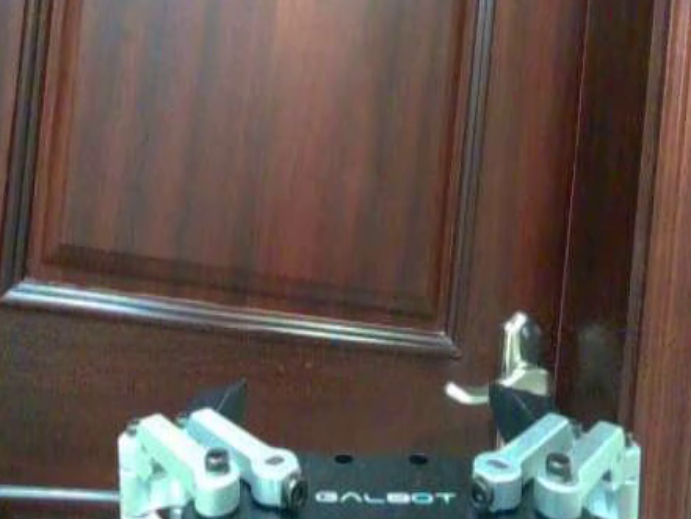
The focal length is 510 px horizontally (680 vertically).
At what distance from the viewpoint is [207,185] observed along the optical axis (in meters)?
0.48

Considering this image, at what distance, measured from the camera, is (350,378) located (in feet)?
1.72

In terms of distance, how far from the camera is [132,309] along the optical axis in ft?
1.56

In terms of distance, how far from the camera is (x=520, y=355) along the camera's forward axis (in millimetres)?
557

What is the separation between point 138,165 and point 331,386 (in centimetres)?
24.8

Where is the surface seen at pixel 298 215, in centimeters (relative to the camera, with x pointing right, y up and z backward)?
(-4.8, 3.3, -50.6)

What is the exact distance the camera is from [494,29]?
0.54 meters

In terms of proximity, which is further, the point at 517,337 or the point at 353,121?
the point at 517,337

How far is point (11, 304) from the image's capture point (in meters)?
0.45

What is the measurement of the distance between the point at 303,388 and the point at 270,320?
6.1 cm

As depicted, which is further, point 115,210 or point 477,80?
point 477,80

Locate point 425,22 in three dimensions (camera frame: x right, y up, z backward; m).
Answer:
(0.084, 0.188, -0.527)

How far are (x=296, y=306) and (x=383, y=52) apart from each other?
21.5 cm

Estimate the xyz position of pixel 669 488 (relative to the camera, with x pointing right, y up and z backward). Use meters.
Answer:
(0.298, -0.158, -0.472)

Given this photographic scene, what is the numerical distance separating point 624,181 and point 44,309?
21.99 inches

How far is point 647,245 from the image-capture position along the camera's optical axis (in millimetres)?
478

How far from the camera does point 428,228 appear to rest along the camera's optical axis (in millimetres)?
537

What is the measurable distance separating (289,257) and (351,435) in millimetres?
152

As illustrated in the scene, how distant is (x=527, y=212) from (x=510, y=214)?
0.83 inches

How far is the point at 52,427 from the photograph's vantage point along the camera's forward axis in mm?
464
